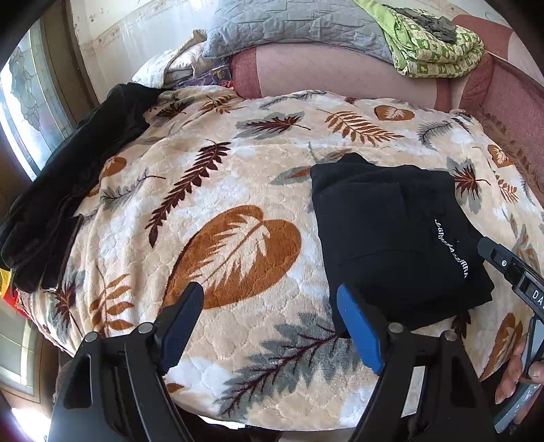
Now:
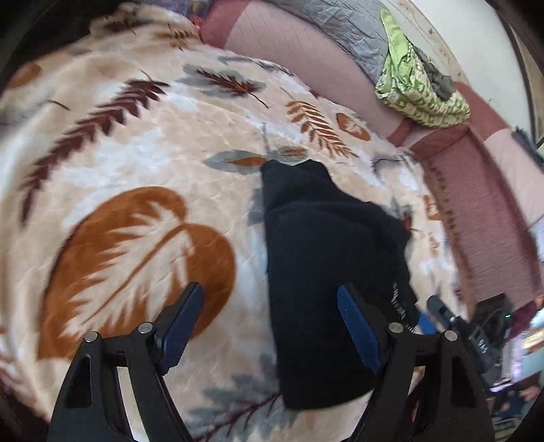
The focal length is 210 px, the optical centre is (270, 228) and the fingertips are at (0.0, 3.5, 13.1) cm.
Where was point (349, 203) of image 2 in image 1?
[376, 172]
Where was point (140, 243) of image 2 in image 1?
[234, 237]
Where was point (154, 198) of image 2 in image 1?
[240, 212]
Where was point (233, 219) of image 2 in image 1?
[296, 211]
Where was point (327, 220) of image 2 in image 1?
[355, 188]
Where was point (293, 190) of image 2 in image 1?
[331, 178]
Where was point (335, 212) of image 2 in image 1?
[360, 181]
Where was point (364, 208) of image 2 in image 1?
[389, 171]
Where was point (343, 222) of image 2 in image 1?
[369, 186]
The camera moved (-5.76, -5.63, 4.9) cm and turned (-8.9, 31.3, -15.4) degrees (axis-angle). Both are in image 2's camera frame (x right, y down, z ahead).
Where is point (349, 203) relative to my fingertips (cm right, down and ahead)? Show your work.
Same point in image 1: (376, 172)
Lens distortion: too large to triangulate
Estimated depth ≈ 17.7 cm
Right of the camera ≈ 7.0 cm
Down from the camera ≈ -2.2 cm
Offset = (right, down, depth) - fingertips = (7.0, -2.2, 17.7) - (0.0, 3.5, 13.1) = (7.0, -5.7, 4.6) cm
Between the fingers? no
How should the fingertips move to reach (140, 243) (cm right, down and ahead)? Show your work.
Same point in image 1: (234, 237)
Lens distortion: significant, but it mostly cancels in the depth
Without the rotation = (234, 237) rotated by (8.9, -31.3, 15.4) degrees = (91, 169)
Parallax in y = 169 - 243 = -74 px
Pixels from centre = 169 - 228 = -59 px
Depth = (focal length * move down - pixels from centre * move ahead) / parallax = (210 * (-5.63) - (-59) * 4.9) / (-74) = (-1182.3 - (-289.1)) / (-74) = -893.2 / (-74) = 12.1 cm
Right of the camera ≈ -8.8 cm
Down from the camera ≈ 1.0 cm
Offset = (right, down, depth) - fingertips = (-8.8, 1.0, 12.1) - (0.0, 3.5, 13.1) = (-8.8, -2.5, -1.0) cm
Between the fingers? no
